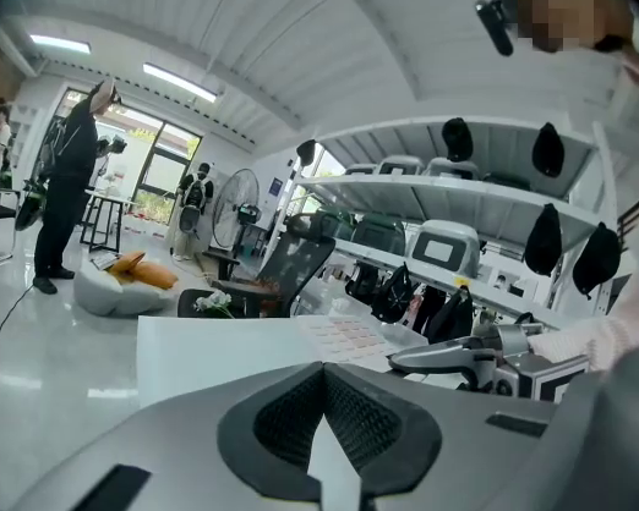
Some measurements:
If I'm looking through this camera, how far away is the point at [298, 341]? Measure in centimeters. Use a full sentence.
The depth of the point at [298, 341] is 47.8 centimeters.
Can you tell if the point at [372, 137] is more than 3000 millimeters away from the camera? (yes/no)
no
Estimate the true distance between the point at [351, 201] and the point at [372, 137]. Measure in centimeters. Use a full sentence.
Going straight from the point at [351, 201] to the point at [372, 137] covers 53.3 centimeters.
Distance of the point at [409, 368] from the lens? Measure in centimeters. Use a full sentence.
Relative to the camera, the point at [409, 368] sits at a depth of 16.2 centimeters.
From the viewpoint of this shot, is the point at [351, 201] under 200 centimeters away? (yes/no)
yes
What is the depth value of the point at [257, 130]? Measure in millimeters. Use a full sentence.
The distance between the lens and the point at [257, 130] is 3416 millimeters.
